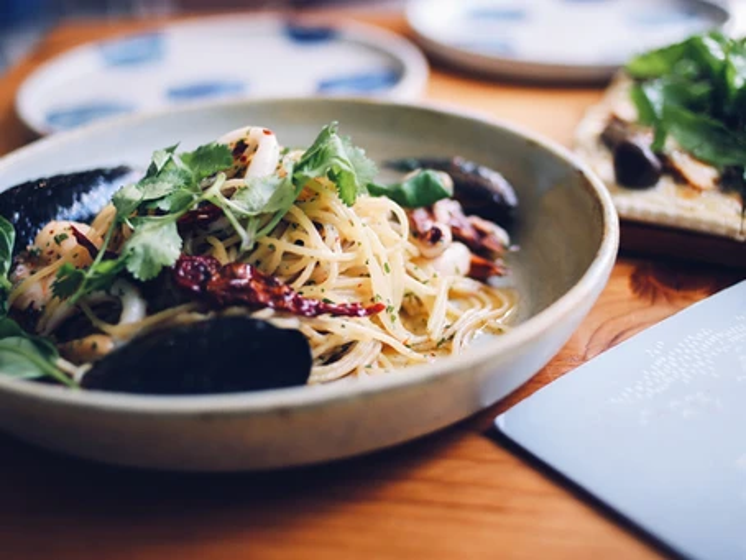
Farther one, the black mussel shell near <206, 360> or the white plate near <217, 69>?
The white plate
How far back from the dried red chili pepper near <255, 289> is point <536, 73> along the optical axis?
0.252 meters
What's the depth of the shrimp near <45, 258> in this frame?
0.357 meters
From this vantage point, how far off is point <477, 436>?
0.320 meters
